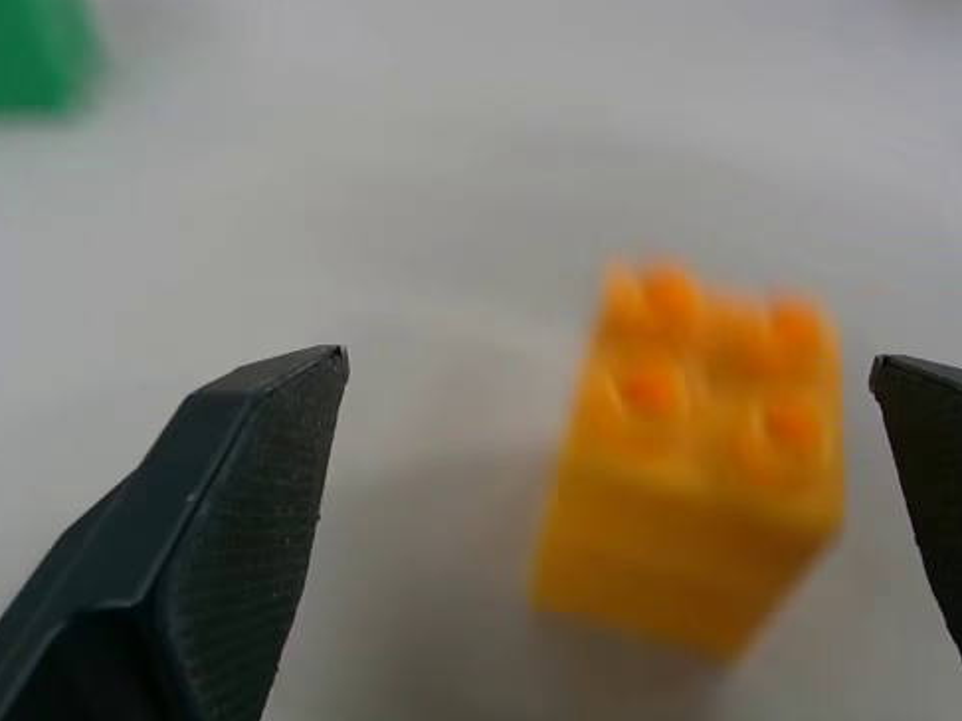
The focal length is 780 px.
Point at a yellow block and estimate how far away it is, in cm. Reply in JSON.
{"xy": [697, 496], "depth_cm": 8.8}
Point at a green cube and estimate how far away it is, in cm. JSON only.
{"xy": [10, 30], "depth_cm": 16.1}
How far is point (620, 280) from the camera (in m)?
0.11
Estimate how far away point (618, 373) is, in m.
0.10
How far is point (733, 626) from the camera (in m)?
0.10
